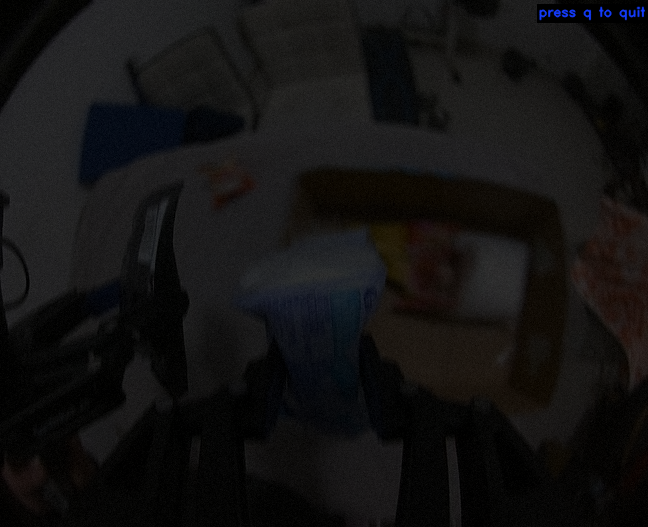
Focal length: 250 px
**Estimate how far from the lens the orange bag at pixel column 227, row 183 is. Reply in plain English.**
Maybe 37 centimeters.

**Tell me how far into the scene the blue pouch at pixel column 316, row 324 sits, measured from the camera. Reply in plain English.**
Roughly 8 centimeters.

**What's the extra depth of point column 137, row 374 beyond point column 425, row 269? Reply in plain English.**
The gap is 11 centimeters.

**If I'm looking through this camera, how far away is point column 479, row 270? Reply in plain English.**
About 25 centimeters.

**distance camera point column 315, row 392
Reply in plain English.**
Its depth is about 9 centimeters.

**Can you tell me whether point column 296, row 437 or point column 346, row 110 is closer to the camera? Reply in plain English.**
Point column 296, row 437 is closest.

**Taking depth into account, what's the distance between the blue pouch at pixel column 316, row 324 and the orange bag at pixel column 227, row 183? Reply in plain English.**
The distance is about 37 centimeters.

